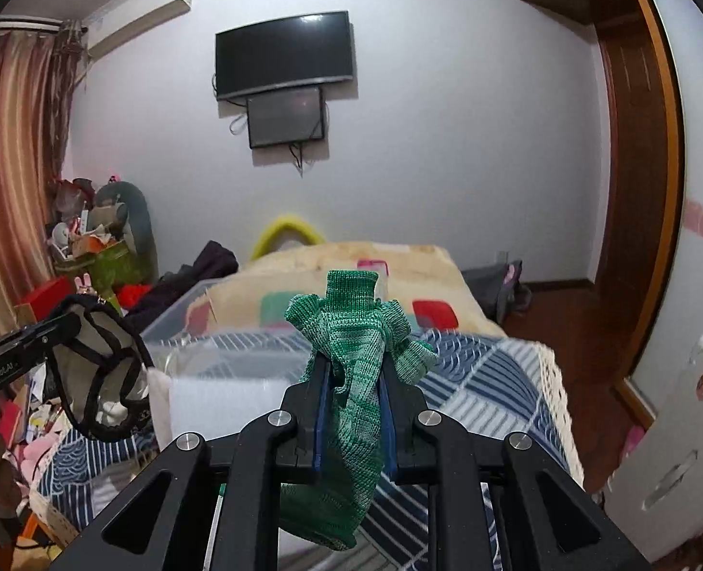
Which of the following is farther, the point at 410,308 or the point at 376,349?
the point at 410,308

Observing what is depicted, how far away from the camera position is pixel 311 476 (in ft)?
0.200

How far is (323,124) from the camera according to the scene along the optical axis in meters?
1.335

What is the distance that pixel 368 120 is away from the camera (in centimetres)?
138.3

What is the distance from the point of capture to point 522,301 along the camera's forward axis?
1.542 meters

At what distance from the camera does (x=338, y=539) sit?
76 millimetres

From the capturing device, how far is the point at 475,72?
1.239 metres

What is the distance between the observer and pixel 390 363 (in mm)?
103

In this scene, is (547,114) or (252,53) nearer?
(252,53)

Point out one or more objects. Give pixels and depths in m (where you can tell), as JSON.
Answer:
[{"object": "green knit glove", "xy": [358, 356], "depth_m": 0.105}, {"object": "white foam block", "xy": [222, 403]}, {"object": "white appliance", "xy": [676, 443]}, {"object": "blue patterned bedspread", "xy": [479, 384], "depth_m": 0.245}]

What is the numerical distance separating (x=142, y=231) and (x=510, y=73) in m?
2.368

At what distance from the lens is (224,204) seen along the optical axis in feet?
5.072

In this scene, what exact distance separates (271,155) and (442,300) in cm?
124.8

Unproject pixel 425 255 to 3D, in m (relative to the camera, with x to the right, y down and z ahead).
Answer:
(0.227, -0.092, 0.893)

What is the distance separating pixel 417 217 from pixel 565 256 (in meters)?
1.161

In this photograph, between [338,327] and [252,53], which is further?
[252,53]

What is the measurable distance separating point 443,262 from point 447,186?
867 mm

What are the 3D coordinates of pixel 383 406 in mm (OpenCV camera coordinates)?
(10, 37, 86)
